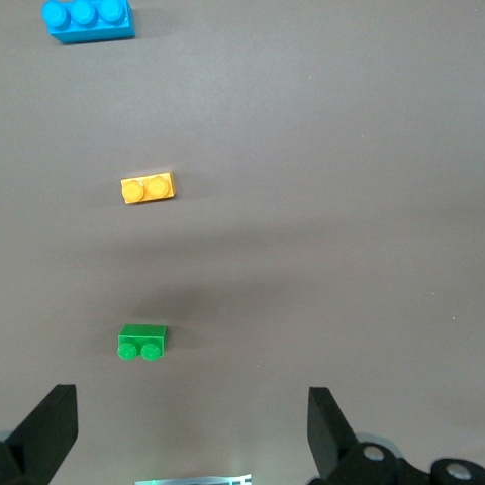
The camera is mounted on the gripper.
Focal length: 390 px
Q: Would a small rightward step of the gripper, as seen by the wrist camera, shrink its side-to-side gap to the yellow block near [150, 187]?
A: No.
Q: Cropping in from just one edge, from which edge, bottom or top, would the yellow block near [150, 187] survive longer than the green block near [146, 341]?
A: Bottom.
Q: To look directly at the yellow block near [150, 187], should a person sharing the camera's viewpoint turn left or right?
A: Left.
